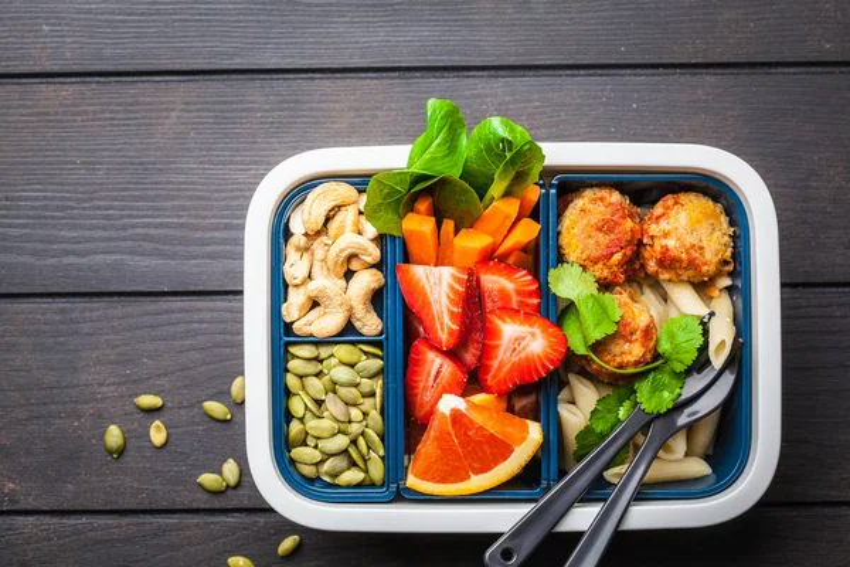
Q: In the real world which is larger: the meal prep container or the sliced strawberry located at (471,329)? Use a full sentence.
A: In actual size, the bigger of the sliced strawberry located at (471,329) and the meal prep container is the meal prep container.
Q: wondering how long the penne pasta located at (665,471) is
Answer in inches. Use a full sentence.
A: The longest side of the penne pasta located at (665,471) is approximately 2 inches.
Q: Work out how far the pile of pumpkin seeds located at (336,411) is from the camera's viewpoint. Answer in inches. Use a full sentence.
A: The z-distance from the camera to the pile of pumpkin seeds located at (336,411) is 20 inches.
